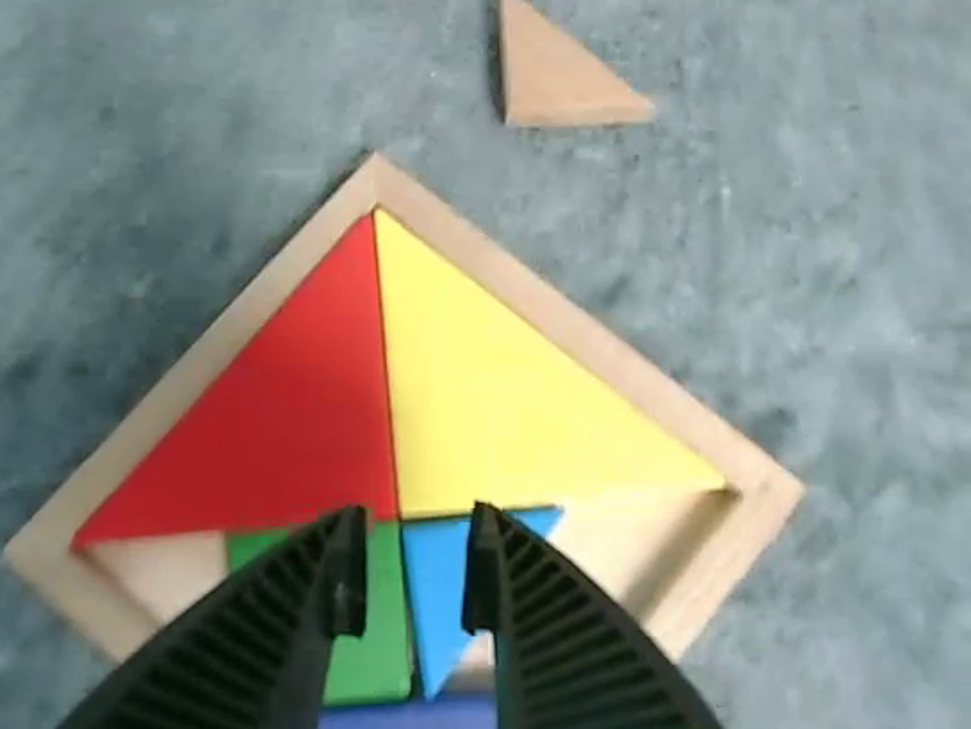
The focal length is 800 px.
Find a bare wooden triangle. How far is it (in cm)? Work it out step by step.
Pixel: (553, 82)
Endpoints: (516, 125), (581, 45)
Size in pixels = √((581 − 516)² + (125 − 45)²) = 103 px
Real size ≈ 2.4 cm
Depth = focal length × real size / size in pixels = 800 × 2.4 / 103 = 18.6 cm
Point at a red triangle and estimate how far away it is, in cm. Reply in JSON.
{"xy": [278, 425], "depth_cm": 17.0}
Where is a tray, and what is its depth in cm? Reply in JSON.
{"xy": [758, 485], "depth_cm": 17.0}
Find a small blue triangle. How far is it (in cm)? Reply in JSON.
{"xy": [435, 622], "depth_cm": 16.3}
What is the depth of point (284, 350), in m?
0.173
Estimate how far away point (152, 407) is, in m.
0.171
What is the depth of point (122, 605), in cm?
16.7
